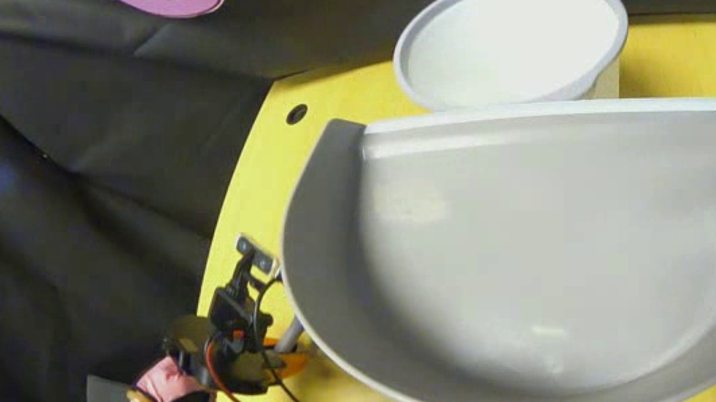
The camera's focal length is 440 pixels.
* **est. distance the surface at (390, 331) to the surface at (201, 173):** 101.9 centimetres
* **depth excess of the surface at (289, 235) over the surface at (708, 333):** 6.6 centimetres
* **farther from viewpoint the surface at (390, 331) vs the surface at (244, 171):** The surface at (244, 171)
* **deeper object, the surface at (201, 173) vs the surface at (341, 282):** The surface at (201, 173)
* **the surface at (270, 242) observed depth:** 74.8 centimetres
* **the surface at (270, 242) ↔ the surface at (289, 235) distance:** 60.0 centimetres
